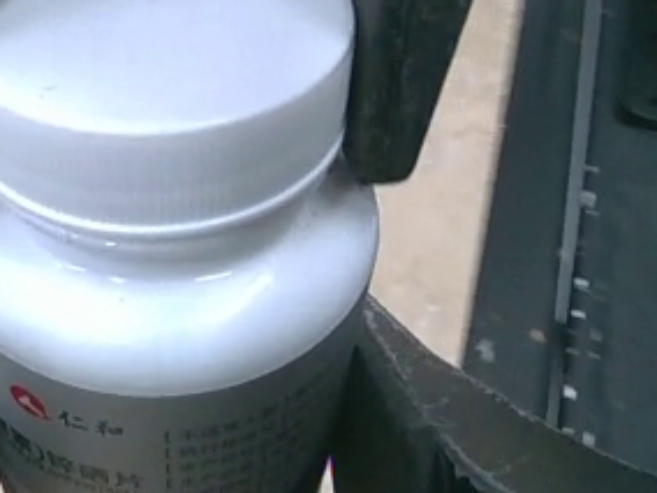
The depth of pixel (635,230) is 41cm.
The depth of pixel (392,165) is 9cm.
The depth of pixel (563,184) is 42cm.
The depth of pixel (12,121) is 7cm.
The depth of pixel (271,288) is 9cm.
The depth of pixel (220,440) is 10cm.
